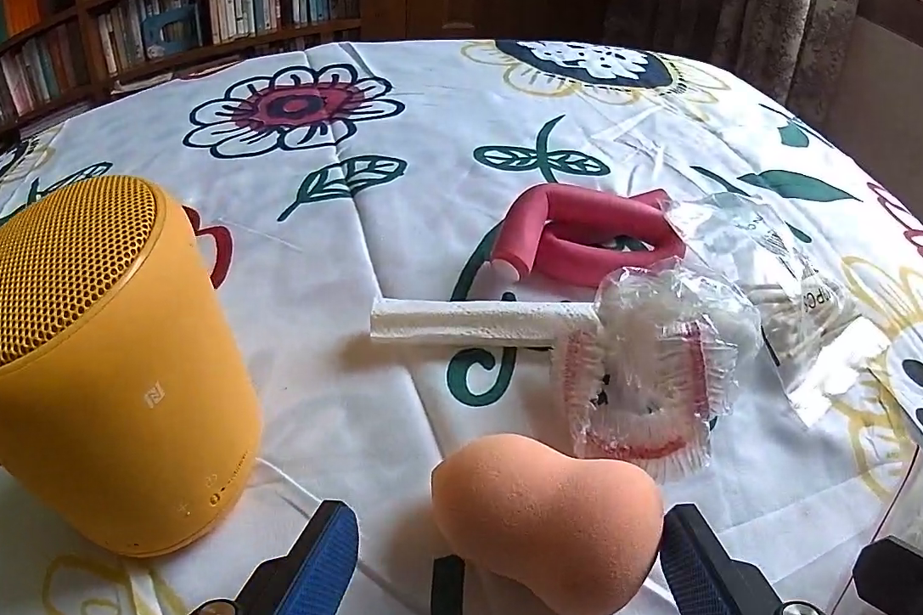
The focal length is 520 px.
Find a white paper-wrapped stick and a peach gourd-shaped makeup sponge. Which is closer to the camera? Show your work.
White paper-wrapped stick: at (471, 326), depth ≈ 16.6 cm
Peach gourd-shaped makeup sponge: at (548, 526), depth ≈ 10.4 cm
Compare the depths: 10.4 < 16.6
Closer to the camera: peach gourd-shaped makeup sponge
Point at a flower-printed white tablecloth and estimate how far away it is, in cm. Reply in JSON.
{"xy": [420, 135], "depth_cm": 26.7}
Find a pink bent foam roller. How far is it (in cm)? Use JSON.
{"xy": [582, 237], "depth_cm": 19.9}
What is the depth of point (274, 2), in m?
1.057
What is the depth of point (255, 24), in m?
1.077
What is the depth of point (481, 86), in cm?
32.5
